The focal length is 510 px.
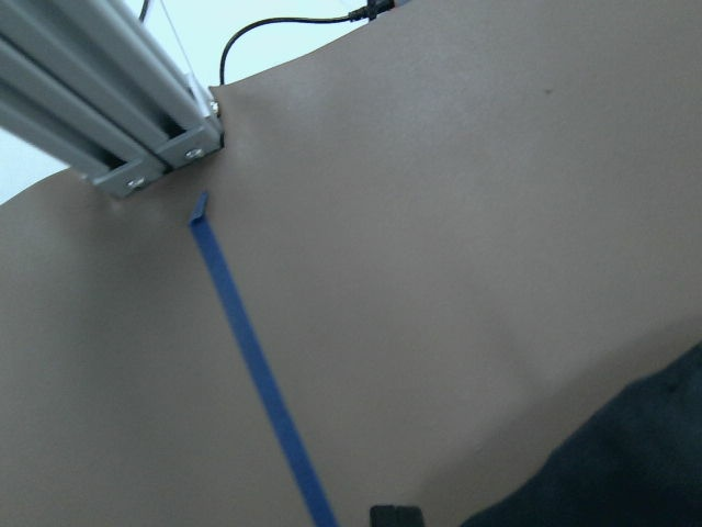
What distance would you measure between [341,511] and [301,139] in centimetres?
17.6

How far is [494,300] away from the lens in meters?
0.23

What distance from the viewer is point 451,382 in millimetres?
224

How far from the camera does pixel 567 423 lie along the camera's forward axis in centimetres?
21.4

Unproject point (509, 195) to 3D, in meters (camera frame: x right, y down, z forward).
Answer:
(0.075, -0.031, 0.241)

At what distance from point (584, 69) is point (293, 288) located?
0.586 ft

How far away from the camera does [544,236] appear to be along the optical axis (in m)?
0.23

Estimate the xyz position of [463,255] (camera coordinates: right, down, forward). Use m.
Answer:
(0.052, -0.003, 0.237)

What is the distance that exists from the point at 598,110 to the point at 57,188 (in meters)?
0.28

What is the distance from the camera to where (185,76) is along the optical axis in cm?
22.9

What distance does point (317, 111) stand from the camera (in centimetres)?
26.2

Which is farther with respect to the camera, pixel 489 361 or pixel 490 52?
pixel 490 52

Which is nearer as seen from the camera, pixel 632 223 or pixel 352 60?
pixel 632 223

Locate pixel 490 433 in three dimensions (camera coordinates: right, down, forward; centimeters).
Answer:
(5.9, 7.3, 21.6)

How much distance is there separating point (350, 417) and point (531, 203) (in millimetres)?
130

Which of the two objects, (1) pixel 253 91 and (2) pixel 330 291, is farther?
(1) pixel 253 91

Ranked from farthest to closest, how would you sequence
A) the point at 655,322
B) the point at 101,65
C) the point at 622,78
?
the point at 622,78 > the point at 655,322 > the point at 101,65

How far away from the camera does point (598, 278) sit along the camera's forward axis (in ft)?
0.74

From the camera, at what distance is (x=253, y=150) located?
0.858 feet

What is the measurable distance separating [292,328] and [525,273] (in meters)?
0.11

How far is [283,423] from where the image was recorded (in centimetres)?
23.2

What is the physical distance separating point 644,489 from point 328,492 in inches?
4.93

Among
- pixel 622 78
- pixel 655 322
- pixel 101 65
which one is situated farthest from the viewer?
pixel 622 78
